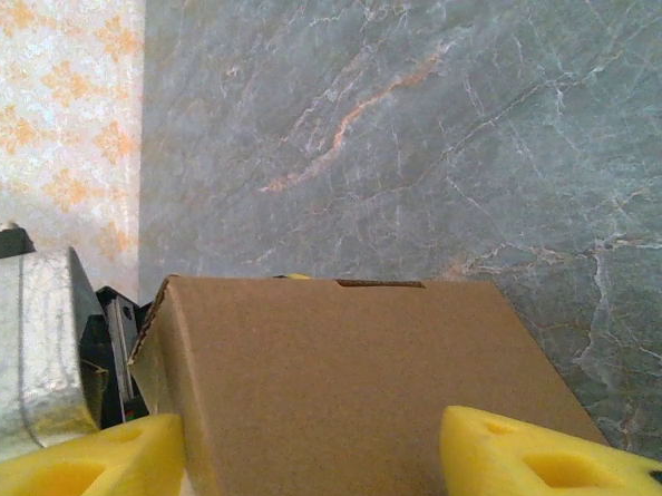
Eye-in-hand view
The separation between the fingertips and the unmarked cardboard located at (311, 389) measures 0.8 centimetres.
